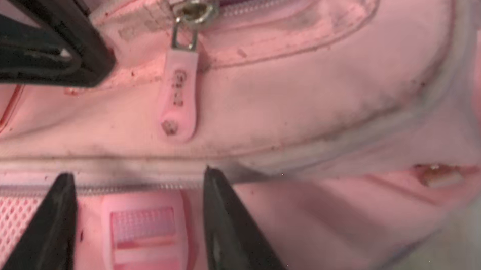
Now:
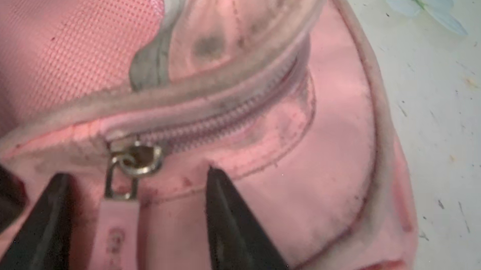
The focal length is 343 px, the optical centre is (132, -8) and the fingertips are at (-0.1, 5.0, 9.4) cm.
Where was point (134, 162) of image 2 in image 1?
[192, 17]
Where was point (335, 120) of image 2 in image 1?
[401, 18]
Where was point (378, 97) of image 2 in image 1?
[460, 1]
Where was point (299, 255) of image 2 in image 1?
[344, 119]
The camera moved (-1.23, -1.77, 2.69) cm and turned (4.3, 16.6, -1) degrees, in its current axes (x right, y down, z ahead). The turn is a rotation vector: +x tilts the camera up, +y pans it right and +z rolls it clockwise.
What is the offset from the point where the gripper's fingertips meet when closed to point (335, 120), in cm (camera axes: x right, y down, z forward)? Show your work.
Same point in image 1: (401, 18)
Lens distortion: small
Without the rotation = (401, 18) rotated by (-4.3, -16.6, 1) degrees = (268, 41)
Parallax in y = 41 - 120 = -79 px
Pixels from centre = 41 - (-8) = 49 px
Depth = (focal length * move down - pixels from centre * move ahead) / parallax = (343 * (-1.77) - 49 * 2.69) / (-79) = (-607.11 - 131.81) / (-79) = -738.92 / (-79) = 9.4 cm
Right of the camera: about 5.5 cm
Down from the camera: about 3.2 cm
Offset = (right, down, depth) - fingertips = (5.5, 3.2, 9.4) - (-0.1, 5.0, 9.4) = (5.6, -1.8, 0.0) cm
If I closed now, would that point be between the fingertips? no
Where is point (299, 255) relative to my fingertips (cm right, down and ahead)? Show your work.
Same point in image 1: (344, 119)
Lens distortion: small
Without the rotation = (344, 119) rotated by (-4.3, -16.6, 1) degrees = (226, 134)
Parallax in y = 134 - 255 = -121 px
Pixels from centre = 134 - (-8) = 142 px
Depth = (focal length * move down - pixels from centre * move ahead) / parallax = (343 * (-1.77) - 142 * 2.69) / (-121) = (-607.11 - 381.98) / (-121) = -989.09 / (-121) = 8.2 cm
Right of the camera: about 4.0 cm
Down from the camera: about 5.9 cm
Offset = (right, down, depth) - fingertips = (4.0, 5.9, 8.2) - (-0.1, 5.0, 9.4) = (4.1, 0.9, -1.2) cm
If I closed now, would that point be between the fingertips? maybe
